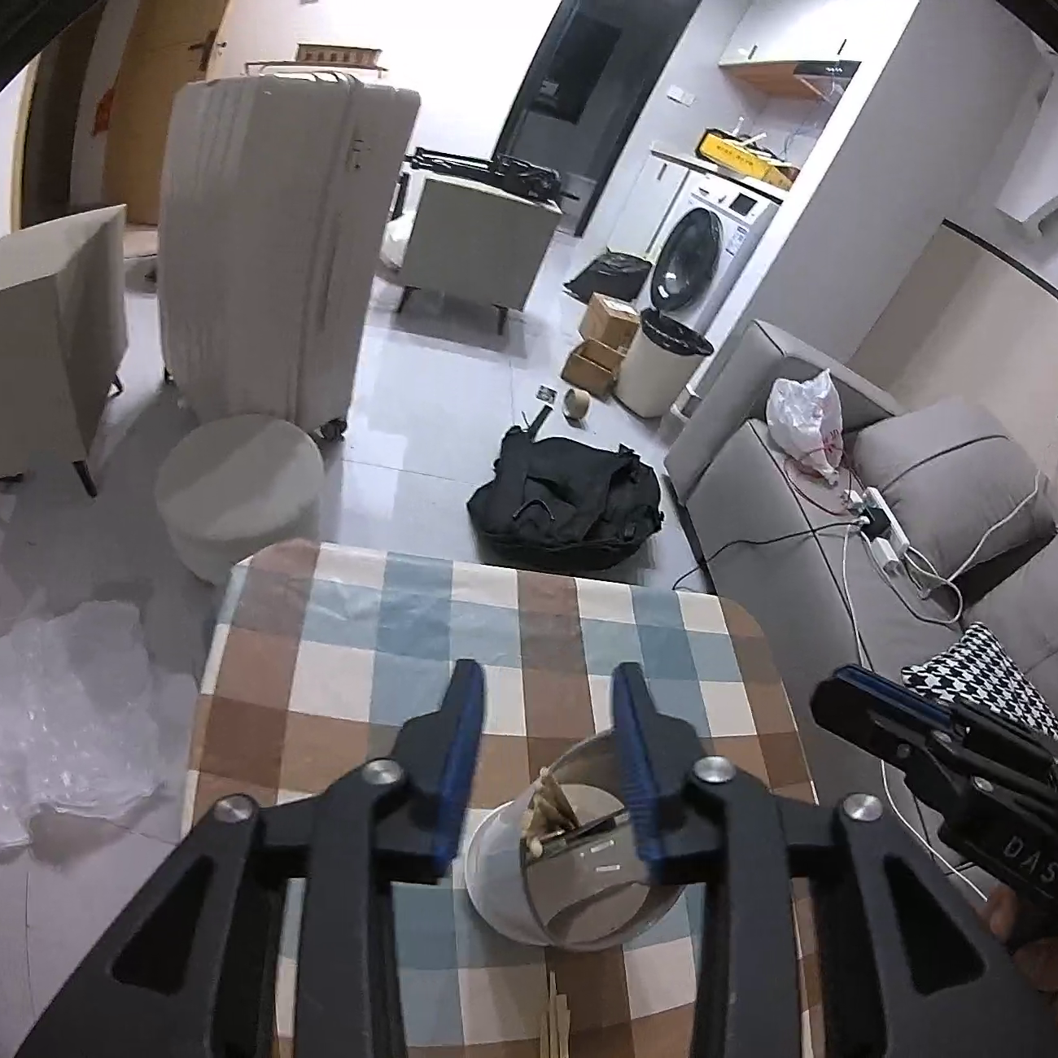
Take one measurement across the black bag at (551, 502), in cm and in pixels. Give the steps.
Real size ~ 38.3 cm
Endpoints: (478, 488), (661, 523)
Apparent size = sqrt((661 - 478)**2 + (523 - 488)**2) = 186 px
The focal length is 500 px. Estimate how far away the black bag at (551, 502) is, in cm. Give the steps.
Depth = focal length * real size / apparent size = 500 * 38.3 / 186 = 103.0 cm
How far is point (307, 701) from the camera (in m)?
0.338
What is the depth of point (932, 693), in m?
0.536
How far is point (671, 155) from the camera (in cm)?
202.4
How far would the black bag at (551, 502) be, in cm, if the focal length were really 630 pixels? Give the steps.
Depth = focal length * real size / apparent size = 630 * 38.3 / 186 = 129.7 cm
